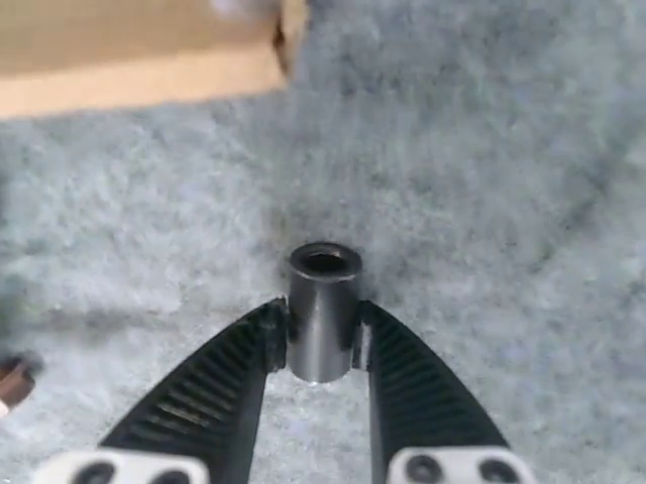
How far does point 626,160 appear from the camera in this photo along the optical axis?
10.5 cm

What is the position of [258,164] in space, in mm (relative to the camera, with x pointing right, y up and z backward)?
(-18, 18, -107)

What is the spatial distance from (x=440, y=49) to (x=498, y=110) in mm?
19

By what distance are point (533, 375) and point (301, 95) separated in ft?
0.342

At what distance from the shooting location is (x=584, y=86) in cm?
9.7

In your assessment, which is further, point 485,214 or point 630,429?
point 630,429

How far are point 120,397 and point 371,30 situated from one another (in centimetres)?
12.8

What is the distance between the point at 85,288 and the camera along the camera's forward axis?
125 mm

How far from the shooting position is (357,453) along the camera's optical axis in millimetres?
154

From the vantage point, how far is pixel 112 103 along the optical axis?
0.197 ft

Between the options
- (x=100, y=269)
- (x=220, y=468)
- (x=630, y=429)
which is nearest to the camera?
(x=220, y=468)

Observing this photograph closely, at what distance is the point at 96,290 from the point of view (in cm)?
12.5

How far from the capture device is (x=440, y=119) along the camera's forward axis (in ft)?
0.335

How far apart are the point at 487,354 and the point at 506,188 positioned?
51mm

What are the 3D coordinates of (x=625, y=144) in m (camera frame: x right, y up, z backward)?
(0.066, 0.022, -0.103)

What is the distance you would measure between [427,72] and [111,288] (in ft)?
0.322

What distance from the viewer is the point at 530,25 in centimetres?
9.2

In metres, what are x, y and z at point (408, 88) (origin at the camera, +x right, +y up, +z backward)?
(0.016, 0.034, -0.099)

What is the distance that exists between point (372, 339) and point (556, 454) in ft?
0.301

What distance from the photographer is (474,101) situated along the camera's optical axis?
10.0 centimetres

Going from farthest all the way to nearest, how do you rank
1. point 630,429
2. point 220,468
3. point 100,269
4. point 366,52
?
point 630,429, point 100,269, point 366,52, point 220,468

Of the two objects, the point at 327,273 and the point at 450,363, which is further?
the point at 450,363

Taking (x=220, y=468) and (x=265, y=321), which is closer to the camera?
(x=220, y=468)
